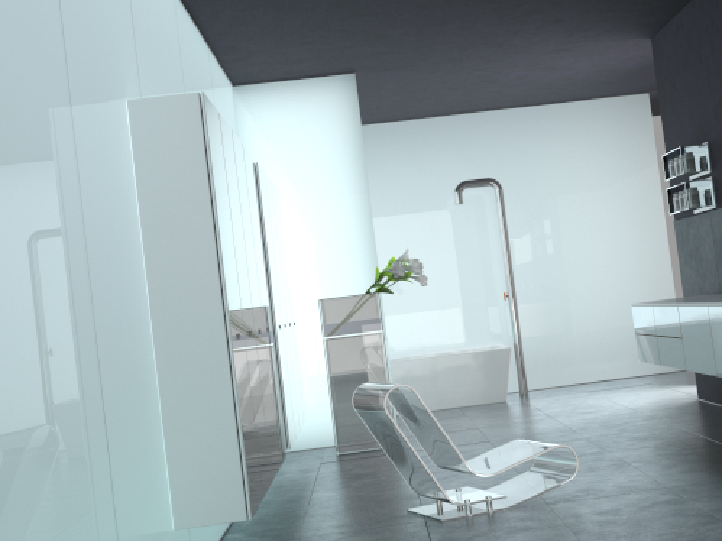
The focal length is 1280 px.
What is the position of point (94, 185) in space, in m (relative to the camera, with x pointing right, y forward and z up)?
(-1.15, 5.65, 0.37)

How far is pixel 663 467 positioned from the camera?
885cm

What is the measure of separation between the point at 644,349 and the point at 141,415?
6870mm

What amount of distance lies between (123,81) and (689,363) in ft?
18.2

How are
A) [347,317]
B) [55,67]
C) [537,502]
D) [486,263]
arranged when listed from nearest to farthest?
1. [55,67]
2. [537,502]
3. [347,317]
4. [486,263]

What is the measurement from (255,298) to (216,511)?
2.00 meters

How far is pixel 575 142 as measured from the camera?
17018 mm

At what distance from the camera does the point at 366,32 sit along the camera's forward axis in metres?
11.4

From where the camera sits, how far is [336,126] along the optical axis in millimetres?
13196

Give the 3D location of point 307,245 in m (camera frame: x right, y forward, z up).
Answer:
(-0.54, 13.17, 0.26)

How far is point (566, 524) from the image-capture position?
7271mm

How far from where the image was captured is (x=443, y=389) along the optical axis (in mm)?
15759

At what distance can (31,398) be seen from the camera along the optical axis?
424 cm

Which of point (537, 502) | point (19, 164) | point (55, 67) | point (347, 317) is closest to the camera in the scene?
point (19, 164)

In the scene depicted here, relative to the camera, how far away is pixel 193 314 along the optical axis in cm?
667

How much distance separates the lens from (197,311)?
667cm

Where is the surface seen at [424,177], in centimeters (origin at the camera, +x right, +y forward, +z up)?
(85, 1703, 124)

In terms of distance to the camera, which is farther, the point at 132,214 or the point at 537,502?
the point at 537,502

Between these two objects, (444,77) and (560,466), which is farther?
(444,77)

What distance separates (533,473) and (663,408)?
14.5ft

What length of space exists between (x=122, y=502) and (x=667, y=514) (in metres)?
3.23

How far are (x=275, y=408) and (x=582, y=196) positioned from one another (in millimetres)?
9022

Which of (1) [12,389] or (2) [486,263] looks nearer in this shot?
(1) [12,389]
